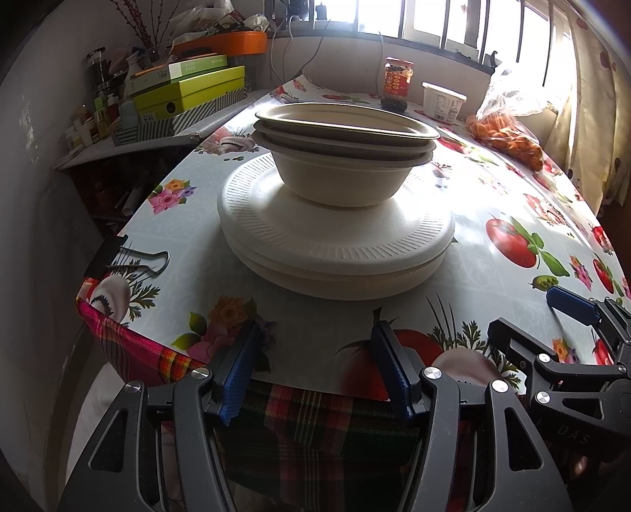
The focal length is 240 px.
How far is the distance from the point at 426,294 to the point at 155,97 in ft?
1.88

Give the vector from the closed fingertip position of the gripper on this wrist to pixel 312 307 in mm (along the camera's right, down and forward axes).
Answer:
(0, -10, 8)

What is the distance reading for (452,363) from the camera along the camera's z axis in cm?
11.2

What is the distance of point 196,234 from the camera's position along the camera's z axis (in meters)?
0.18

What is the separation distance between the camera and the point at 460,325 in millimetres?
128

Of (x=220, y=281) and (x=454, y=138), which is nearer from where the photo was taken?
(x=220, y=281)

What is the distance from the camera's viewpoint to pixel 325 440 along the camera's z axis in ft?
0.30

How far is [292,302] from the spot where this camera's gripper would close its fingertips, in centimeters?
2.0

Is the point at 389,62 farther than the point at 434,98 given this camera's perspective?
No

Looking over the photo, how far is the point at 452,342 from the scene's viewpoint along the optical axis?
4.77 inches

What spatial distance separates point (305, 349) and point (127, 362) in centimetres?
11.5

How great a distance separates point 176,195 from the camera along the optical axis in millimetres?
216

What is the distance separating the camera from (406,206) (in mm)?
175

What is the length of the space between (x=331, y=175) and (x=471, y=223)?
0.15m

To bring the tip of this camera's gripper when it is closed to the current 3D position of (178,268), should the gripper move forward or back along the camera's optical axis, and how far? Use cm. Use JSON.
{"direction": "forward", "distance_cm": 2.4}

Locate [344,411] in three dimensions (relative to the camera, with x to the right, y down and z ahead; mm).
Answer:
(15, 69, 99)

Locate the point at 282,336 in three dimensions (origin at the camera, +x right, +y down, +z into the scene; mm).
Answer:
(-17, 39, 125)

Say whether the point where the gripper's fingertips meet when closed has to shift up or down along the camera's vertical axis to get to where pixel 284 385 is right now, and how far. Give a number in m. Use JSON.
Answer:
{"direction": "down", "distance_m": 0.024}

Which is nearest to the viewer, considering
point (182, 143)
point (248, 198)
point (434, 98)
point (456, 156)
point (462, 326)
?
point (462, 326)

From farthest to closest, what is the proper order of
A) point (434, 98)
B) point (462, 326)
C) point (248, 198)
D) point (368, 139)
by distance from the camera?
point (434, 98) → point (248, 198) → point (462, 326) → point (368, 139)

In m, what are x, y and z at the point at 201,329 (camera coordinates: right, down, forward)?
(-0.065, 0.037, 0.126)

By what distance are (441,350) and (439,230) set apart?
7.4cm

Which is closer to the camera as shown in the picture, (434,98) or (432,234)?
(432,234)

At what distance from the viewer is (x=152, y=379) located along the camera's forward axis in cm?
10.7

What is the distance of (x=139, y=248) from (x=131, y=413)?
6.33 inches

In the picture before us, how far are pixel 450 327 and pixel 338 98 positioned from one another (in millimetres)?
620

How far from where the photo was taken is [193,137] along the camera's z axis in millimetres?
356
